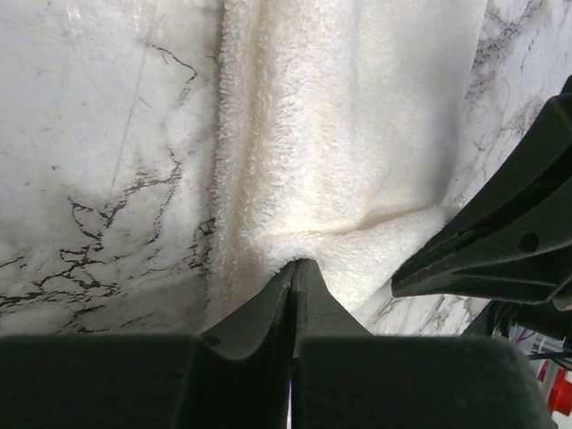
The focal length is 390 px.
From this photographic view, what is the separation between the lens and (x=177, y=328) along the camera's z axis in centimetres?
12.9

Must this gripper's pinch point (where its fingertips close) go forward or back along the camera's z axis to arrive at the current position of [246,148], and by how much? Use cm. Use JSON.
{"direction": "back", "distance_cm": 2.5}

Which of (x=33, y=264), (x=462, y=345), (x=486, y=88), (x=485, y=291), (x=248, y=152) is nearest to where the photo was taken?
(x=462, y=345)

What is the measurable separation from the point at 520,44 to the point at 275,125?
0.885 feet

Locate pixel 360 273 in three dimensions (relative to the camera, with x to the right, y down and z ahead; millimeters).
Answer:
(31, 25, 160)

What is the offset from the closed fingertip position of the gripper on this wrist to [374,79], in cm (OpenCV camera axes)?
(3.2, -7.5, 0.6)

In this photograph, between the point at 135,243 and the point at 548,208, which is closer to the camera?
the point at 135,243

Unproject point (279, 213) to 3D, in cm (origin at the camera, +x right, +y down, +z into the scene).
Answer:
(-0.2, 0.0, 13.1)

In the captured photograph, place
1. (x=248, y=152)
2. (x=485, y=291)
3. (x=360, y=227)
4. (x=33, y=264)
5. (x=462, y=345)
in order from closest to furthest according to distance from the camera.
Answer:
1. (x=462, y=345)
2. (x=33, y=264)
3. (x=248, y=152)
4. (x=360, y=227)
5. (x=485, y=291)

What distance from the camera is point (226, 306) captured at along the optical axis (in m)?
0.136

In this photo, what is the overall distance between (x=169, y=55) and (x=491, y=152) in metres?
0.277

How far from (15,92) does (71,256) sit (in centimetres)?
4.0

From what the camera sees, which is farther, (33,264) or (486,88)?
(486,88)

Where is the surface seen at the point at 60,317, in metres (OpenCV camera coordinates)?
(-0.058, 0.026, 0.103)

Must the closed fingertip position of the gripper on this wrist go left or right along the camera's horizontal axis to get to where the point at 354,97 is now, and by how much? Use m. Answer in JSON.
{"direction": "right", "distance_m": 0.022}

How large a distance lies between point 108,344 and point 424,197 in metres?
0.189

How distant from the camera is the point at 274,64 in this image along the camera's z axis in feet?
0.383

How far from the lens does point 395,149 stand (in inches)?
6.81

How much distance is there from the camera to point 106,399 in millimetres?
31

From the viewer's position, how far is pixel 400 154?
0.176 m

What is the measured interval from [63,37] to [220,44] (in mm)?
41

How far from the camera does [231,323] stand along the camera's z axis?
0.281ft

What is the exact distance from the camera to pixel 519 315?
1.567 ft

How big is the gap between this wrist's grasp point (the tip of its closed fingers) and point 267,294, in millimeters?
45

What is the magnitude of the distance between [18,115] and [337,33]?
9.1cm

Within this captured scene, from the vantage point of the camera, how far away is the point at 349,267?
15.5 cm

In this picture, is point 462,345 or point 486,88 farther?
point 486,88
